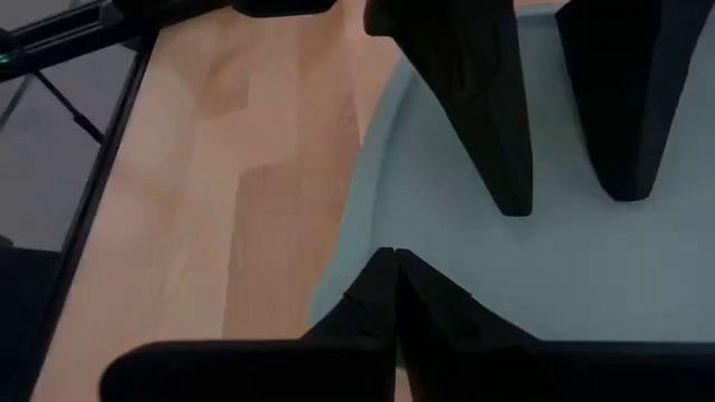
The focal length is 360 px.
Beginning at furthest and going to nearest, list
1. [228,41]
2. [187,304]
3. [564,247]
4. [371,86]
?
[228,41]
[371,86]
[187,304]
[564,247]

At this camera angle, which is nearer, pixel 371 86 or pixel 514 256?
pixel 514 256

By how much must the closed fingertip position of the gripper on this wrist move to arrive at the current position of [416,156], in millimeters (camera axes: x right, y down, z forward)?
(12, -37, 41)

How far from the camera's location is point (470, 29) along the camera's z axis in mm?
98

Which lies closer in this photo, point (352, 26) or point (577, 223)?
point (577, 223)

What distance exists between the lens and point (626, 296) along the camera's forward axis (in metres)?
0.114

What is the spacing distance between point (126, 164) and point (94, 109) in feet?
0.312

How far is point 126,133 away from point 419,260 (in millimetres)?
292

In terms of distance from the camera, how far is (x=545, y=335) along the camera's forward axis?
11.3 cm

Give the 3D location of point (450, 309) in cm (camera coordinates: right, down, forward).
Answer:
(1.7, 2.0, 6.8)

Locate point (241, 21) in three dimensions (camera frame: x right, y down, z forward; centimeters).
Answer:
(-10.7, -16.3, 32.4)

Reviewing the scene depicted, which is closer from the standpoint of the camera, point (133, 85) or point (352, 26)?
point (352, 26)

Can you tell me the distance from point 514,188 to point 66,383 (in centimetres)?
24.6

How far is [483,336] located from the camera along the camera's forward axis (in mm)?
58

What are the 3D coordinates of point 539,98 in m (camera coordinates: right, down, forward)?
(0.071, -0.041, 0.142)

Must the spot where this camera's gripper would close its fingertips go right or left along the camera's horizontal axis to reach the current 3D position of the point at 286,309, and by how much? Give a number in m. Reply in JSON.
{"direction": "left", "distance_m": 0.048}

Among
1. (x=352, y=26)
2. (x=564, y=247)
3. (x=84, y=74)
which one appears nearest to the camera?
(x=564, y=247)

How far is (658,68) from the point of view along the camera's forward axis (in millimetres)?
101

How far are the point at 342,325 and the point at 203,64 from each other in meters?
0.312

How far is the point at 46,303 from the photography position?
0.735 feet

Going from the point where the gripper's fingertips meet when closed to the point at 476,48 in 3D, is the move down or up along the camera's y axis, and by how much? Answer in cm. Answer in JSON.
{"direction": "up", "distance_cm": 6.1}

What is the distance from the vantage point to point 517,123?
107mm

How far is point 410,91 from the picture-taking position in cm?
16.0

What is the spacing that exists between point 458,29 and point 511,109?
0.027 meters

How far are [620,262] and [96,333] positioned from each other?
0.258 m

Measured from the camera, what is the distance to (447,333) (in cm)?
6.1

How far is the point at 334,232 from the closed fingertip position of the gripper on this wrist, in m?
0.089
